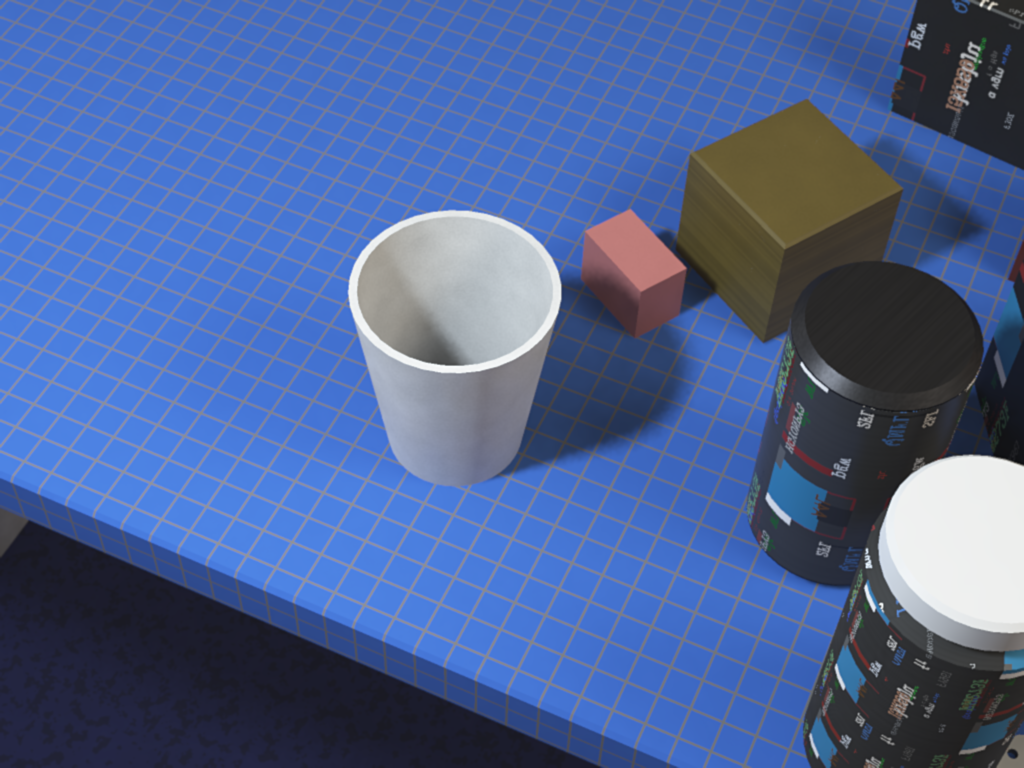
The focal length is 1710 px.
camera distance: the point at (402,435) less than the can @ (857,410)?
nope

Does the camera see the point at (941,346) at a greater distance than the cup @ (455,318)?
nope

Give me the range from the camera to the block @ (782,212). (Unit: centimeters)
69.7 centimetres

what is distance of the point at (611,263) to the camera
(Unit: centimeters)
72.3 centimetres

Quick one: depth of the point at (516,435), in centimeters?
67.6 centimetres

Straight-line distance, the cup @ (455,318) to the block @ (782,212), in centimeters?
14.0 centimetres

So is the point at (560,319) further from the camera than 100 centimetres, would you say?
nope

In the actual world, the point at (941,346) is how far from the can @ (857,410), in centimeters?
3.8 centimetres

